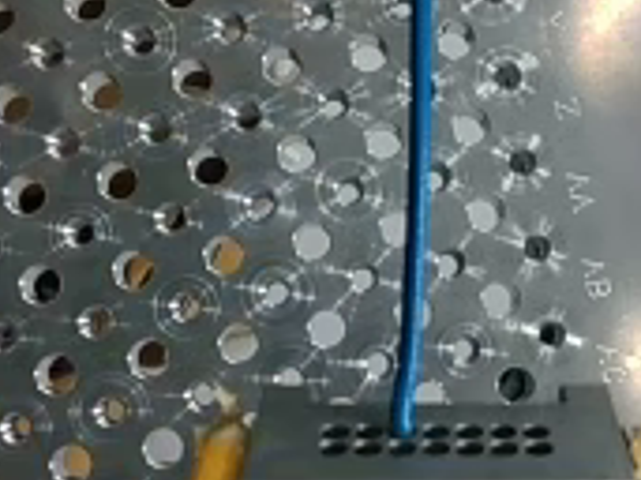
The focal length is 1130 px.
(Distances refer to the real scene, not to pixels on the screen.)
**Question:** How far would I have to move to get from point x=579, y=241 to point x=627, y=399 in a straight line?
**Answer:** Looks like 1.5 inches.

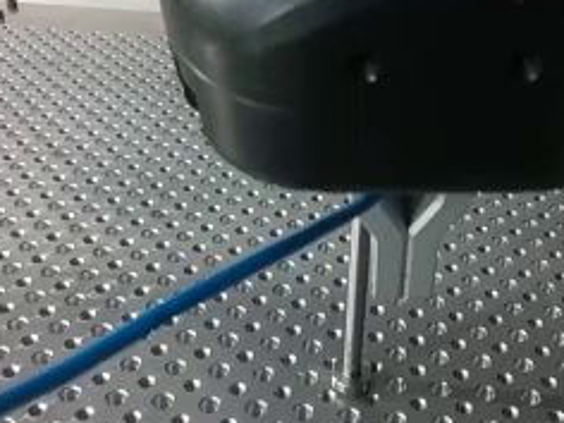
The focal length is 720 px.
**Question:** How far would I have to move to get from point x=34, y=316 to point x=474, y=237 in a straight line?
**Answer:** Looks like 9.4 inches.

